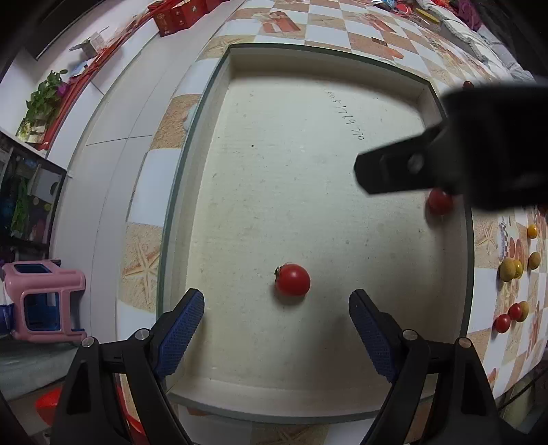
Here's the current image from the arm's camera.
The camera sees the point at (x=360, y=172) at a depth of 8 cm.
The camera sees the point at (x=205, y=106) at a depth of 13 cm.
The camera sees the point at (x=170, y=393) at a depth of 9 cm.
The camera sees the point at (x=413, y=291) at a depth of 13 cm.
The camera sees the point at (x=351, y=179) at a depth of 14 cm.
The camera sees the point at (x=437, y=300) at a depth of 13 cm.
